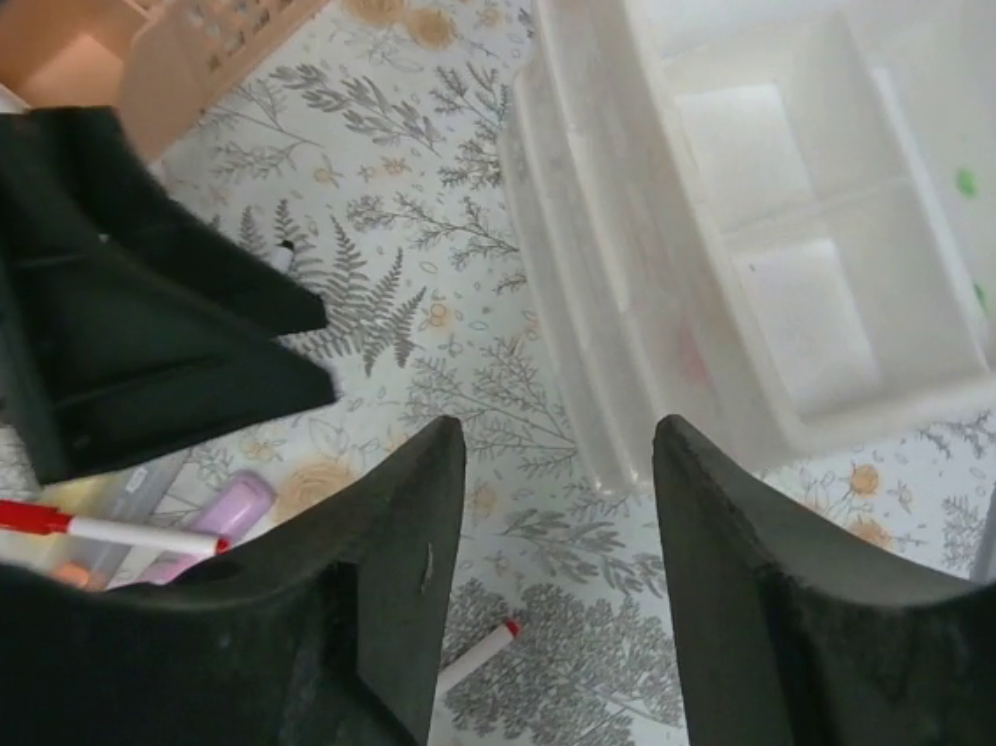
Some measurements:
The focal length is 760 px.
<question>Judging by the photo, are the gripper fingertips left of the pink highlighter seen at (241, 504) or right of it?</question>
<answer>right</answer>
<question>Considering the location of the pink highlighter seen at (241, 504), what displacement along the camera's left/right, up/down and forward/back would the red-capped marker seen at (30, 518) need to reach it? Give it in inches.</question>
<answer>right 3; up 0; forward 1</answer>
